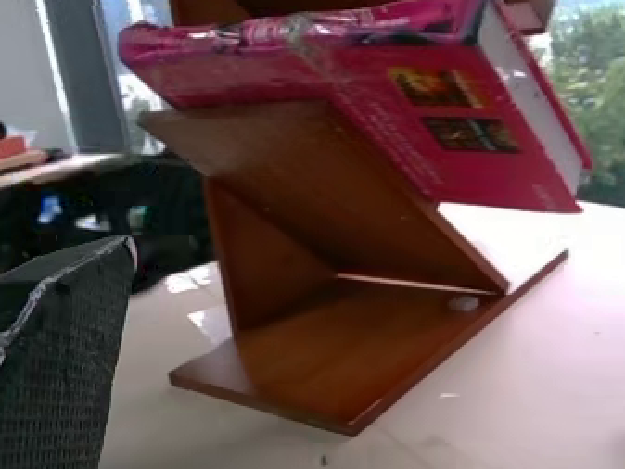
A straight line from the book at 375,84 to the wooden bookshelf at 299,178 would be 13.6 cm long.
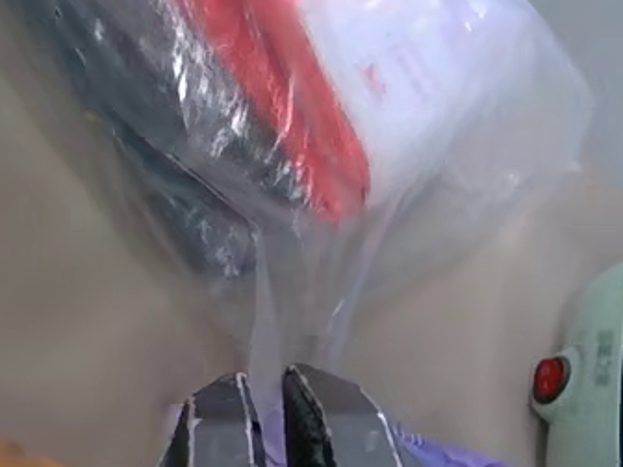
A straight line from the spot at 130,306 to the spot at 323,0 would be 9.3 cm long.
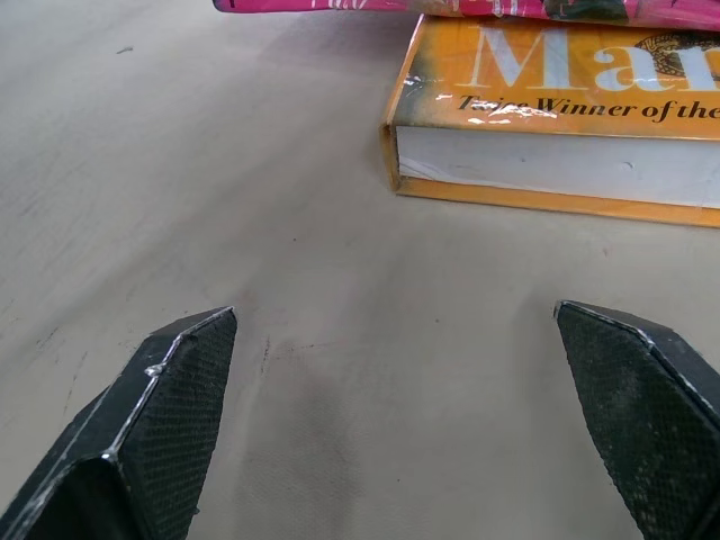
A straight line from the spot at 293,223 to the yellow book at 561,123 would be 8.3 cm long.
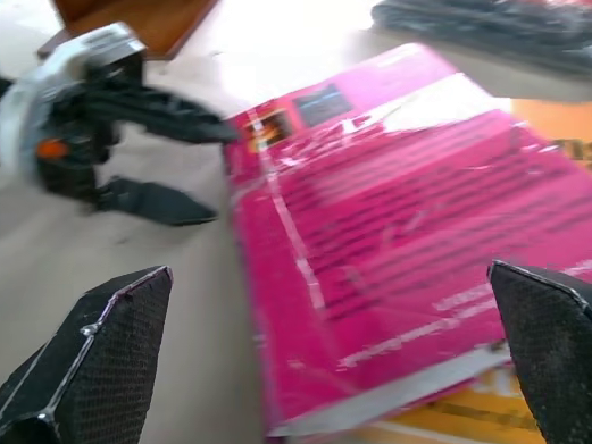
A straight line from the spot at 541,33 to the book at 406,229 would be 23.9 cm long.
